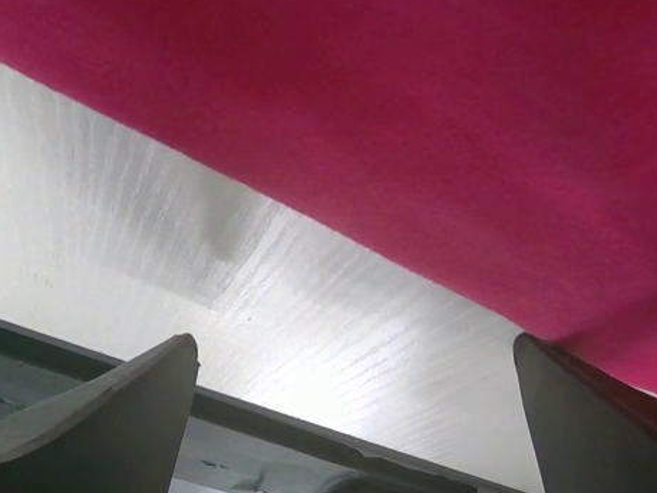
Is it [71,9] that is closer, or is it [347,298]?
[71,9]

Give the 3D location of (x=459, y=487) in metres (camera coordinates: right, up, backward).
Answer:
(0.061, -0.112, -0.254)

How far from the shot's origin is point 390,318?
140 mm

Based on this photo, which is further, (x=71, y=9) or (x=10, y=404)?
(x=10, y=404)

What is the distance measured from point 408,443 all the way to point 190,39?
0.176 meters

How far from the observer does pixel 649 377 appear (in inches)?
5.05

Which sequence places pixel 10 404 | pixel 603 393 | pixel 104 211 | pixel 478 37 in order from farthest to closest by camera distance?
1. pixel 10 404
2. pixel 104 211
3. pixel 603 393
4. pixel 478 37

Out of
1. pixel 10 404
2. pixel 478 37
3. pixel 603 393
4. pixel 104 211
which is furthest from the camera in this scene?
pixel 10 404

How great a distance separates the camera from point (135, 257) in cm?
14.3

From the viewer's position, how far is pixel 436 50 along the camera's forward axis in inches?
2.96

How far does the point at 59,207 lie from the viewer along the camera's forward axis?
0.133 meters

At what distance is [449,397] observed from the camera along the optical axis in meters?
0.171

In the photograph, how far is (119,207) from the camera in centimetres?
12.7

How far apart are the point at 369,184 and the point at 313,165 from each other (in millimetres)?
10

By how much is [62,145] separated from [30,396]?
0.502 ft

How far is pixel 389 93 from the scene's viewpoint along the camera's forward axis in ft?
0.272

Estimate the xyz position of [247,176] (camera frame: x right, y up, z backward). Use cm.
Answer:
(-1.5, 1.3, -10.7)

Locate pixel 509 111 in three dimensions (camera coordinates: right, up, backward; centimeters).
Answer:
(2.6, 2.0, -8.0)

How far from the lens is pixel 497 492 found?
0.804 ft

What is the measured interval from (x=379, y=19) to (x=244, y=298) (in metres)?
0.090

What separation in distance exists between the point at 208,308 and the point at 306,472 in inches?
5.41

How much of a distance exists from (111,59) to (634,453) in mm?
102

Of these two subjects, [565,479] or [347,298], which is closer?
[565,479]
